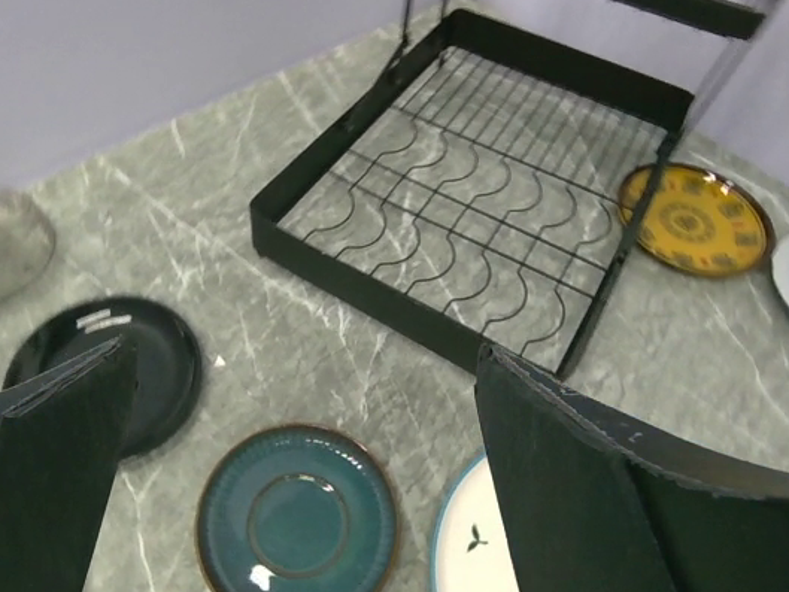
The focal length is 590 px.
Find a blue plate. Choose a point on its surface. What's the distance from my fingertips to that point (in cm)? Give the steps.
Where the fingertips would meet: at (305, 355), depth ≈ 14.9 cm
Blue plate: at (296, 524), depth ≈ 40.7 cm
Forward = object depth - fingertip depth = 40.7 - 14.9 = 25.8 cm
Right of the fingertips ≈ -1.7 cm
Down from the fingertips ≈ 14.9 cm
Straight-line distance = √(forward² + right² + down²) = √(25.8² + (-1.7)² + 14.9²) = 29.8 cm
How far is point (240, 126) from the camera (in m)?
0.65
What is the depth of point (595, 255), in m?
0.56
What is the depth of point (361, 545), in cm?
39.8
